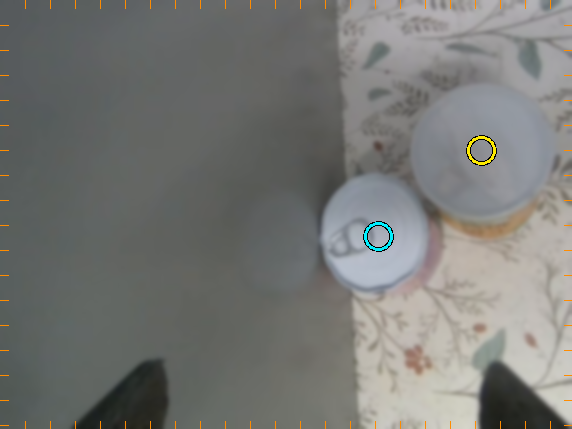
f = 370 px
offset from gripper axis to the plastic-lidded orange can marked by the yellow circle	9.2 centimeters right, then 0.2 centimeters up.
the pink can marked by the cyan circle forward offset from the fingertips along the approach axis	14.0 centimeters.
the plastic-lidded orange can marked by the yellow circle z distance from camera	21.1 centimeters.
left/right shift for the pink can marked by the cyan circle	3.9 centimeters right.
